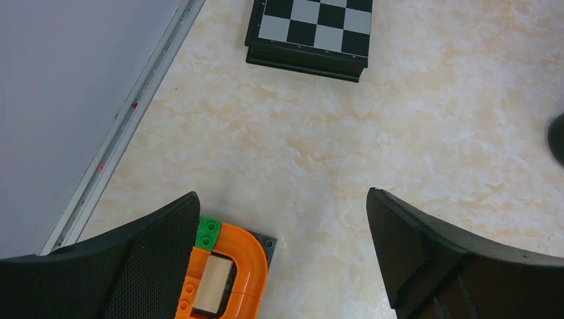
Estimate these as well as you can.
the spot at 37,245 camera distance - 350 millimetres
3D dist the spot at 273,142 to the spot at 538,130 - 372 millimetres
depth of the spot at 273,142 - 366 millimetres
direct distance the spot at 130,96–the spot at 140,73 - 38 millimetres
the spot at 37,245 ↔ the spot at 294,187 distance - 325 millimetres
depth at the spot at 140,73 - 423 millimetres
